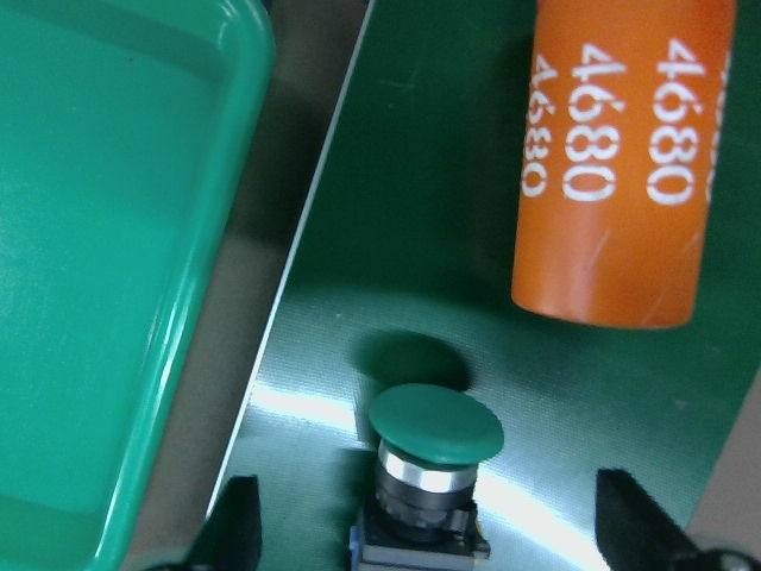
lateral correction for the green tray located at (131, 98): left
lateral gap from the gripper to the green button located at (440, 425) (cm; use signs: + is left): -0.4
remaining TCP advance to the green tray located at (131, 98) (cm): 6.9
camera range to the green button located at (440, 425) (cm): 15.0
